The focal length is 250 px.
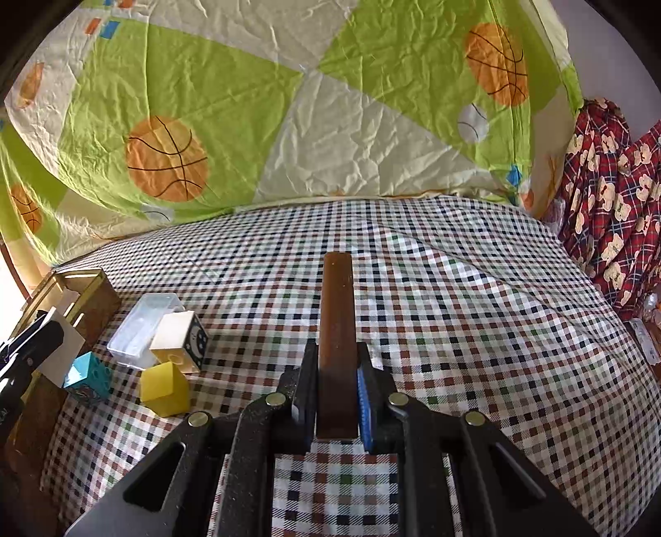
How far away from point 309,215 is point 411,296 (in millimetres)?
208

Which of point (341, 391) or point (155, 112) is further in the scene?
point (155, 112)

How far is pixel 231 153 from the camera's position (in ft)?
1.020

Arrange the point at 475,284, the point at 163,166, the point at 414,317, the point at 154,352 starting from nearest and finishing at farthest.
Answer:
the point at 154,352, the point at 414,317, the point at 475,284, the point at 163,166

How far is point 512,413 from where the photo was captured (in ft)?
0.391

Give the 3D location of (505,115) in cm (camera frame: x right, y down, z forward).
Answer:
(27.9, -27.5, 27.0)

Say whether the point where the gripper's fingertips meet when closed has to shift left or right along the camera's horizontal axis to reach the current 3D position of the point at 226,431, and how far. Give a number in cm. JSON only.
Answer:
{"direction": "left", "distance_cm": 3.5}

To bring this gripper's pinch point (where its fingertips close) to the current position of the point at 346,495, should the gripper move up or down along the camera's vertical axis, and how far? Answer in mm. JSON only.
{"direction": "down", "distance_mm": 75}

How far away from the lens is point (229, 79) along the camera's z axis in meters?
0.239

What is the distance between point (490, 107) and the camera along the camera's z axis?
270mm

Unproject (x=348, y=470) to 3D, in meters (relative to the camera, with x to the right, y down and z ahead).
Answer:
(0.008, 0.102, 0.112)

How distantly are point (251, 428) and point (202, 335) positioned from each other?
145 millimetres

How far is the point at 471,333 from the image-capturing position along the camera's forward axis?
0.582ft

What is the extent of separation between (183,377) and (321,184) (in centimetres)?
31.8

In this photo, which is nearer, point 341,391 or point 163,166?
point 341,391

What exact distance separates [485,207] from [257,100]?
366 millimetres

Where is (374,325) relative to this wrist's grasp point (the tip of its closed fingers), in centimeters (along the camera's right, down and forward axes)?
(3.1, -0.4, 6.5)

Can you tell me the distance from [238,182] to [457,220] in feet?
1.049

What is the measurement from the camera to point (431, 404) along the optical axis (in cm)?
13.8

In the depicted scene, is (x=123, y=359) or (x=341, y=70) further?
(x=341, y=70)

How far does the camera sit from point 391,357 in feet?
0.557

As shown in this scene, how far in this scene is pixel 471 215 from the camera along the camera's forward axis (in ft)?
1.008

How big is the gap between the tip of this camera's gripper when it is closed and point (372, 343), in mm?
59

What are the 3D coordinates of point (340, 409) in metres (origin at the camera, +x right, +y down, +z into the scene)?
(0.003, 0.049, 0.091)

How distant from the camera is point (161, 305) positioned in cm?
19.2

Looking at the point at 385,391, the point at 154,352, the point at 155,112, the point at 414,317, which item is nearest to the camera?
the point at 385,391

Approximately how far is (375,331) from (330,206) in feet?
0.797
